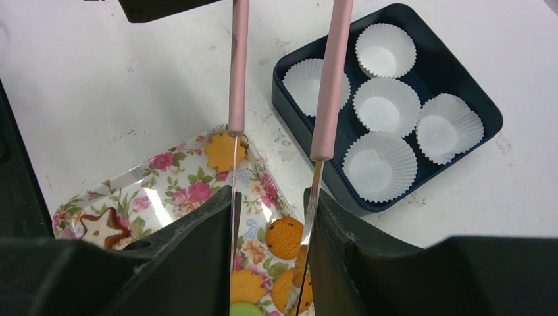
<question>Do you agree or disagree: the gripper isn't to the left of the flower cookie located at [220, 148] in the wrist camera image.
A) agree
B) disagree</question>
<answer>A)</answer>
<question>Were the photo printed and hung upside down on a wall, which of the flower cookie located at [220, 148] or the round cookie located at [283, 234] would be seen nearer the floor?
A) the flower cookie
B) the round cookie</question>
<answer>A)</answer>
<question>If the floral tray located at [159, 191] is the target, which direction of camera turn would worsen the aim, right or left?
A) right
B) left</question>
<answer>A)</answer>
